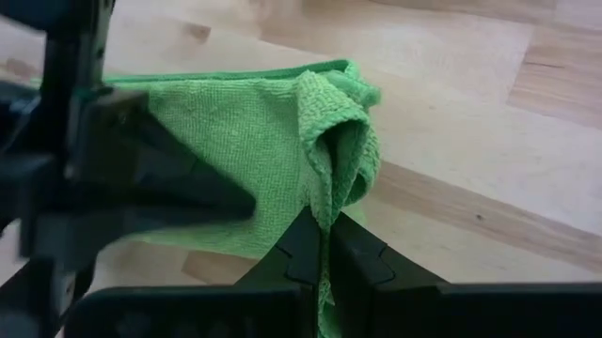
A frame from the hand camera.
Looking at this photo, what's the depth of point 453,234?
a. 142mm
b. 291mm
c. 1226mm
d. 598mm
a
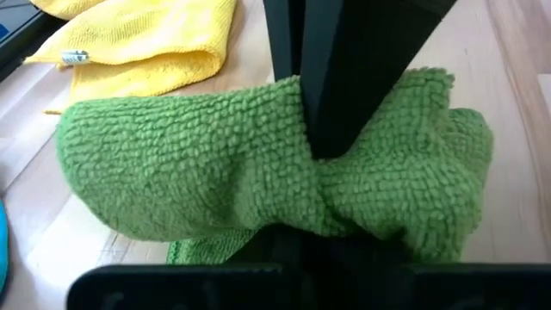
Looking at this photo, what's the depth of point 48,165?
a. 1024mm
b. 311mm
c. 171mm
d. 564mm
c
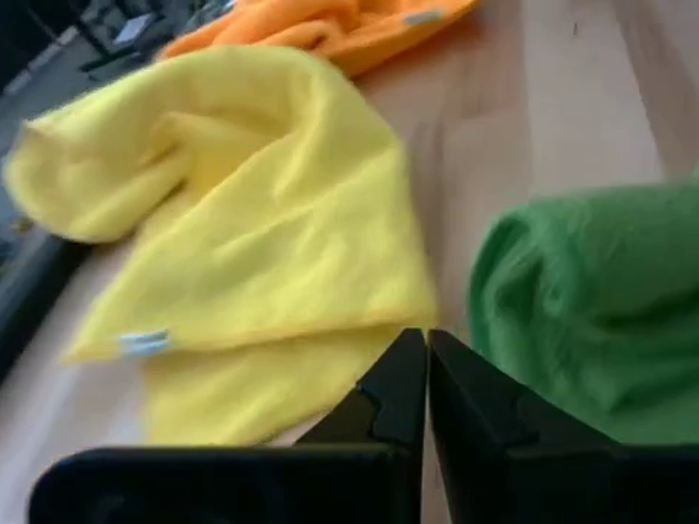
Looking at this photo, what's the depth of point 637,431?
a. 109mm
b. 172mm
a
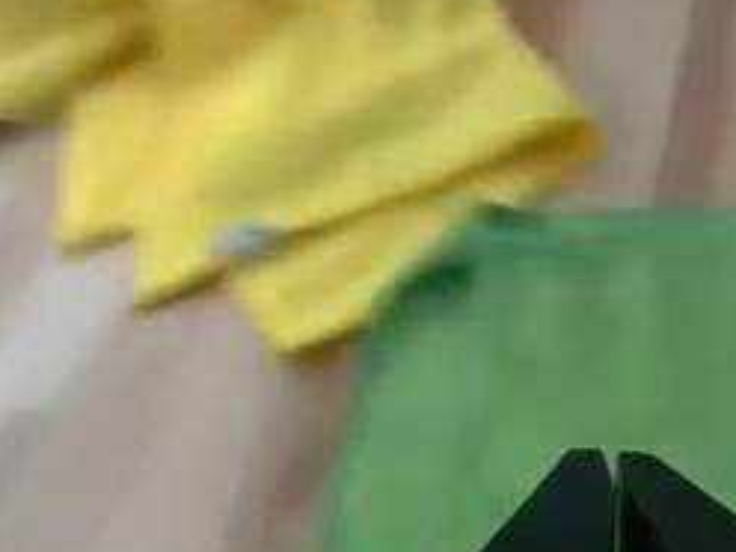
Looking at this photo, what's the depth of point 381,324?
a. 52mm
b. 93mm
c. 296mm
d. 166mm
c
